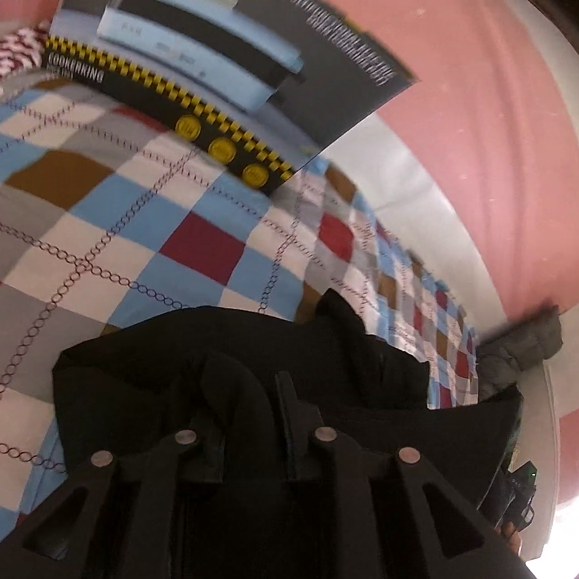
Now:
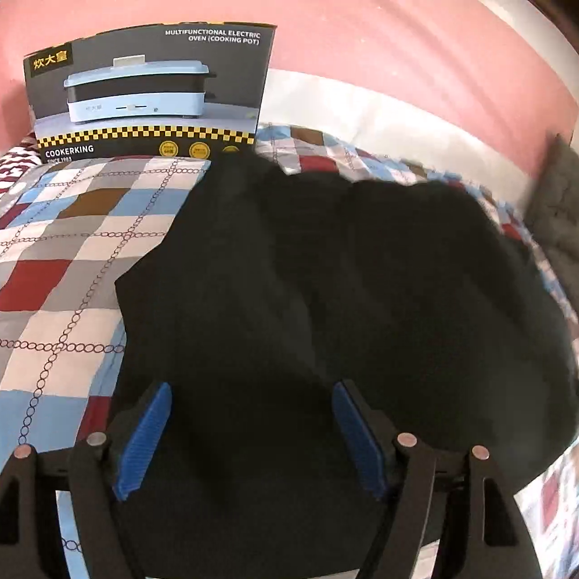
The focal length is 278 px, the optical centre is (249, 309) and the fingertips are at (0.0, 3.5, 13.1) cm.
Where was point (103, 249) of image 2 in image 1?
[45, 278]
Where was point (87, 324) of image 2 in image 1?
[10, 415]
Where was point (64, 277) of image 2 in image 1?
out of view
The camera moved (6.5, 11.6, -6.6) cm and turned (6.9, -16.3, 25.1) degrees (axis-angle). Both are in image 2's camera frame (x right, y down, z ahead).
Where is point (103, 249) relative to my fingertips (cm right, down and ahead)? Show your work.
In image 1: (45, 278)
Lens distortion: too large to triangulate
Estimated depth ≈ 25.6 cm
Right of the camera ≈ -15.3 cm
Down from the camera ≈ -6.3 cm
From the fingertips = (right, down, depth) - fingertips = (-15.3, -6.3, 25.6) - (0.0, 3.5, 13.1) = (-15.3, -9.8, 12.5) cm
Is that point where the fingertips would close? no
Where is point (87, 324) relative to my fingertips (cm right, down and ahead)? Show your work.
In image 1: (10, 415)
Lens distortion: too large to triangulate
Estimated depth ≈ 19.9 cm
Right of the camera ≈ -13.2 cm
Down from the camera ≈ 1.2 cm
From the fingertips = (right, down, depth) - fingertips = (-13.2, 1.2, 19.9) - (0.0, 3.5, 13.1) = (-13.2, -2.3, 6.8) cm
Is that point where the fingertips would close? no
